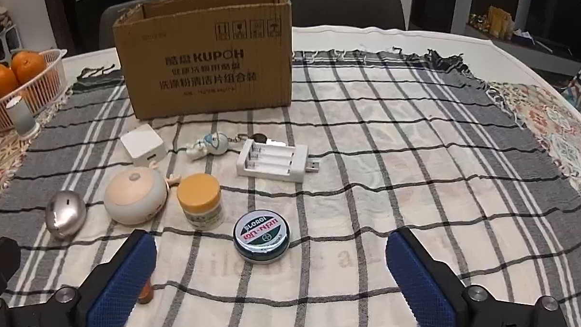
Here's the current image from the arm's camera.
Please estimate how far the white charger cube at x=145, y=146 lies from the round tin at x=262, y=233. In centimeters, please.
18.8 centimeters
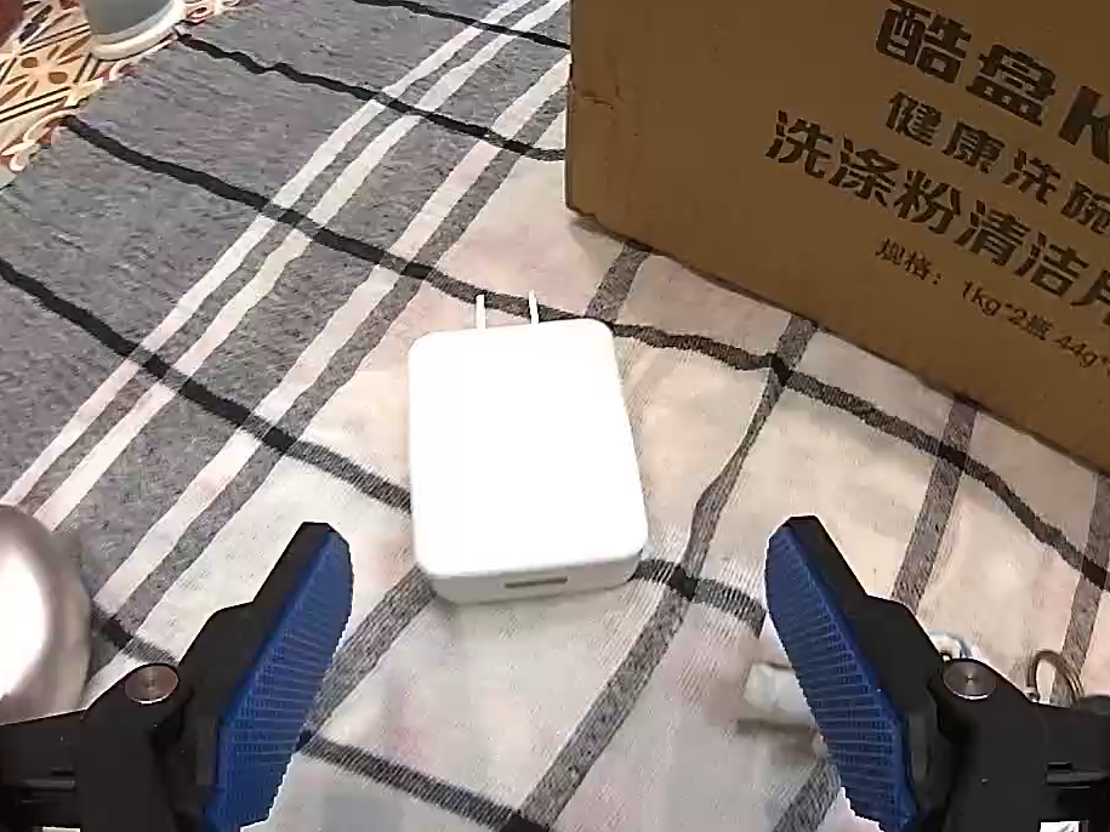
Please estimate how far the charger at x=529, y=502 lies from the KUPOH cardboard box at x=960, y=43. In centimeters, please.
11.7 centimeters
